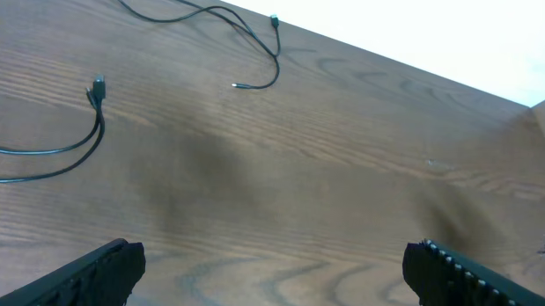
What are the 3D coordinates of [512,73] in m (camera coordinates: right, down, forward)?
(0.682, -0.226, 0.796)

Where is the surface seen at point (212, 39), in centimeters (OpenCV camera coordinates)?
(-11.8, -22.4, 56.5)

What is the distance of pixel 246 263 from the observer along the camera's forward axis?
0.395 metres

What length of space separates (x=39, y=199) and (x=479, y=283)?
434 mm

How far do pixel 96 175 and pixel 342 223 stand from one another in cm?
37.6

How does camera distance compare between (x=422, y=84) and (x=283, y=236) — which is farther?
(x=422, y=84)

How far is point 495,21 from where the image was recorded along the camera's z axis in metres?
0.658

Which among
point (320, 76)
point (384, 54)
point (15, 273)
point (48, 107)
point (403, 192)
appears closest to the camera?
point (15, 273)

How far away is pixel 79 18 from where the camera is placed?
18.89 inches

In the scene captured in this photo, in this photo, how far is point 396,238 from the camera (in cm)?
50.2

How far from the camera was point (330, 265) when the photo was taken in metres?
0.437

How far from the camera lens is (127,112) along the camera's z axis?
17.10 inches

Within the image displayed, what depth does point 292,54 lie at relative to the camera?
24.72 inches

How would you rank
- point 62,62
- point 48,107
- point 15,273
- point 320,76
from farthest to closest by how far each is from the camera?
point 320,76 > point 62,62 > point 48,107 > point 15,273

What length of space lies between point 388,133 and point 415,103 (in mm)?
156

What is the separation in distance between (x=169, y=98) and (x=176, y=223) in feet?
0.683

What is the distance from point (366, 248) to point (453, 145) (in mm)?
395

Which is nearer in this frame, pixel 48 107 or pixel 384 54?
pixel 48 107

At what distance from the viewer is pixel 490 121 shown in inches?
31.31

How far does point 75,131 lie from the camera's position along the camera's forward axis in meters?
0.395

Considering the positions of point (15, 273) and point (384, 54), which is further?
point (384, 54)

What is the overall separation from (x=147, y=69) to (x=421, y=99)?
63.6cm

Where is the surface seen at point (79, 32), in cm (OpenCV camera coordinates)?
(-31.5, -19.6, 46.8)
